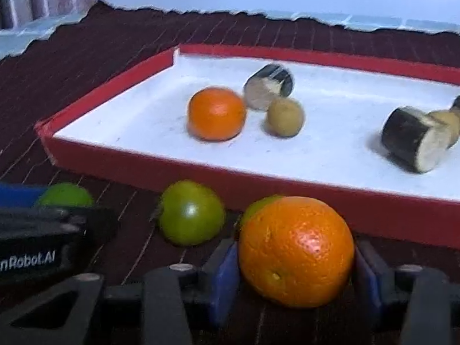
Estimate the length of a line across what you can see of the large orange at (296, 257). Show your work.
Actual size ≈ 3.6 cm
Opposite edges: (296, 197), (296, 307)
Apparent size = 307 − 197 = 110 px
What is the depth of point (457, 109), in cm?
31.1
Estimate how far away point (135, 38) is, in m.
0.590
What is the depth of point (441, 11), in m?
0.856
